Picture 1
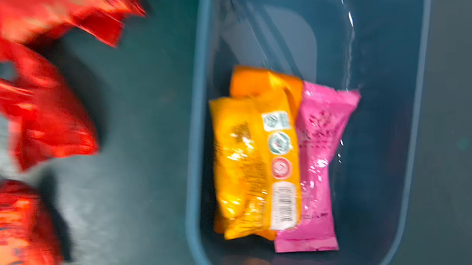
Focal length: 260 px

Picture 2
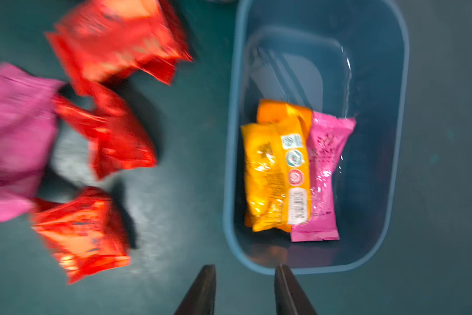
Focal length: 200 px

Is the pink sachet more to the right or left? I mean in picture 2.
Right
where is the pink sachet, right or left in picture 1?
Right
